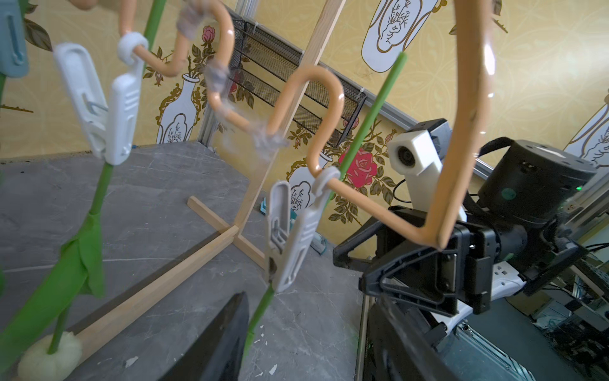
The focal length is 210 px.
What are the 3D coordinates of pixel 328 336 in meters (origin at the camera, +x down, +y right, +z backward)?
(0.282, 0.044, -0.422)

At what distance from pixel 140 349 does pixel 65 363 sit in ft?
0.256

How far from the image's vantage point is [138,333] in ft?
0.937

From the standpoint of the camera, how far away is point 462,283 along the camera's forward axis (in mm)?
158

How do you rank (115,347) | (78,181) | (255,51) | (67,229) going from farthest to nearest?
1. (255,51)
2. (78,181)
3. (67,229)
4. (115,347)

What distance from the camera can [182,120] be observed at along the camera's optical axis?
0.701 m

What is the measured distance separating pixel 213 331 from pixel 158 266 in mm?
381

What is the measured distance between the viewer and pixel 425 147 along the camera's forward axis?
165 mm

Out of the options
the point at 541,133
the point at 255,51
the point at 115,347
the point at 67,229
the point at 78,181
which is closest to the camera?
the point at 115,347

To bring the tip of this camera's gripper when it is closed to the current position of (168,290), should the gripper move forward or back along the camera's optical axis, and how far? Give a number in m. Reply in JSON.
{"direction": "forward", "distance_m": 0.239}

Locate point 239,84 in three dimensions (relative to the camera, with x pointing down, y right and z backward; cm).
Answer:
(-32.5, -23.2, -73.6)

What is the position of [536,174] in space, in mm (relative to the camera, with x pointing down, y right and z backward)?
(-8, 192, -176)

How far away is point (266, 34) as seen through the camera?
641mm

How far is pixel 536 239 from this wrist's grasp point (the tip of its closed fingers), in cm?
23.4

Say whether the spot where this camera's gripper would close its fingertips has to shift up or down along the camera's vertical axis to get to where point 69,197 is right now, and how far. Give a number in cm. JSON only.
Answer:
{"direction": "up", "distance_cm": 2.9}

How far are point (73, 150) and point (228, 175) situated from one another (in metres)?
0.350

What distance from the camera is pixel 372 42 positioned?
1.951 ft

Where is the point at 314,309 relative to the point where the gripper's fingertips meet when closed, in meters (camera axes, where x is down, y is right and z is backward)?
(0.199, 0.018, -0.359)

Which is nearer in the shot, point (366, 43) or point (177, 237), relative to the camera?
point (177, 237)

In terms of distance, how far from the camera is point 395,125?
0.621 metres

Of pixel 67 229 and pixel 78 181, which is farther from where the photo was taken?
pixel 78 181

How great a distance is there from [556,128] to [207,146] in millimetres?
1034

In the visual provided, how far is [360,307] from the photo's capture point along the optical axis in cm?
52.6

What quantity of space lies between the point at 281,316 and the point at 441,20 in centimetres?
74.4

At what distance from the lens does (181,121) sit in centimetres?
70.2

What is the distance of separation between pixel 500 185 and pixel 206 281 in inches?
17.36

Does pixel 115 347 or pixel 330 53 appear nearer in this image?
pixel 115 347
